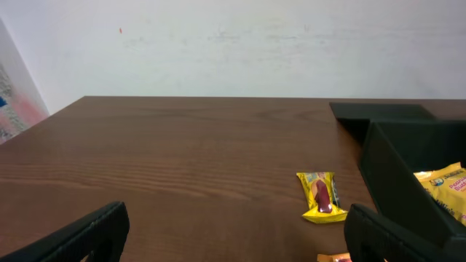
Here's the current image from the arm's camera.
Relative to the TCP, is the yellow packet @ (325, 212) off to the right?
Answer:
yep
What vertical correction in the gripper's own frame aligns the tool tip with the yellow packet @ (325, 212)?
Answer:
down 13.1 cm
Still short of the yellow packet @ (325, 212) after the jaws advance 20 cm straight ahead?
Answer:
nope
